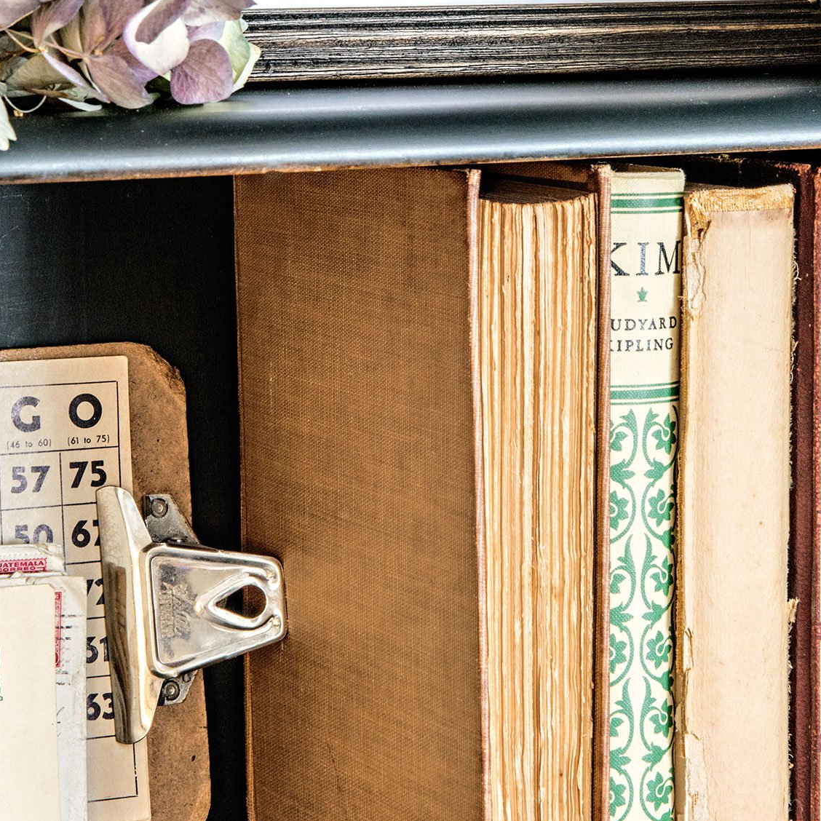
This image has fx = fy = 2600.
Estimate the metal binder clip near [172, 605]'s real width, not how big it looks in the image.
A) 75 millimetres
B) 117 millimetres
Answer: A
